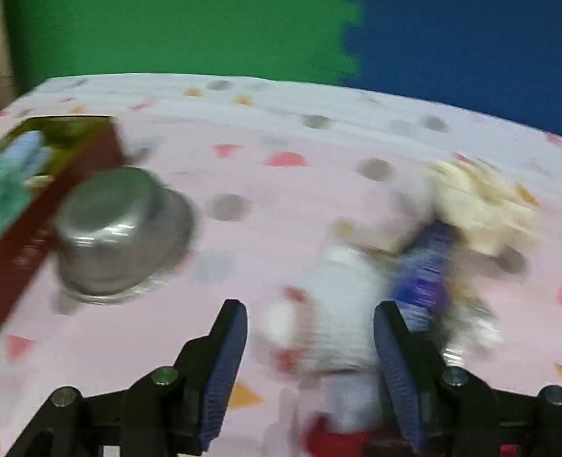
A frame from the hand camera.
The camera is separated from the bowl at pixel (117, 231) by 22.4 centimetres.
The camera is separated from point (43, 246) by 25.1 centimetres.
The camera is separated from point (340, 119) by 38.5 centimetres.
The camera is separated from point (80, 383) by 18.3 centimetres.
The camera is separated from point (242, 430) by 16.8 centimetres.
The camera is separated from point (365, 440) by 14.1 centimetres.
